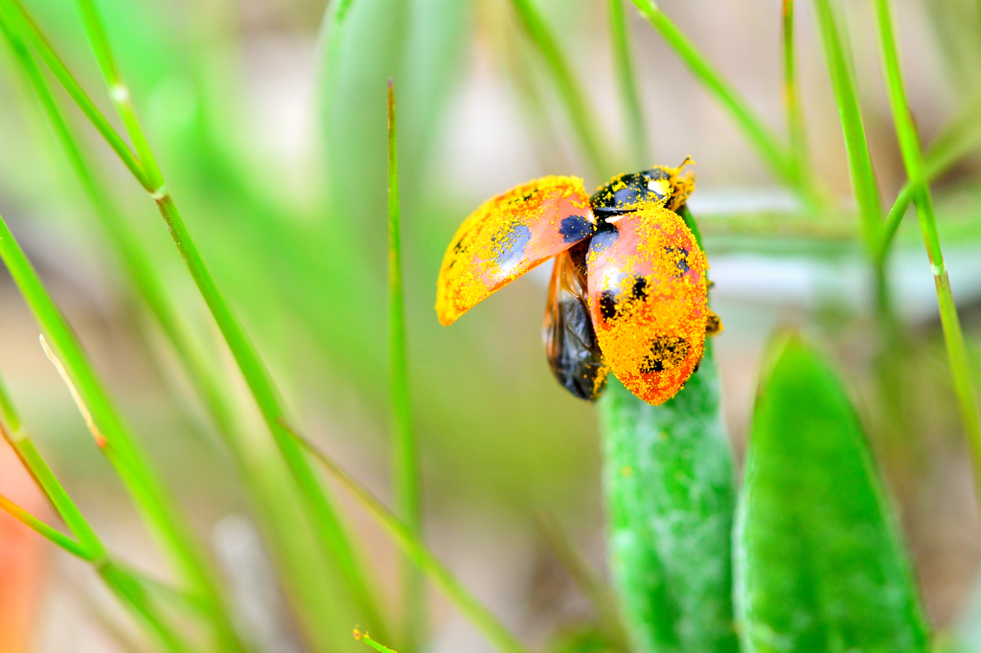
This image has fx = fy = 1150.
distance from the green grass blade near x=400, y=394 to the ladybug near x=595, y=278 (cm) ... 1
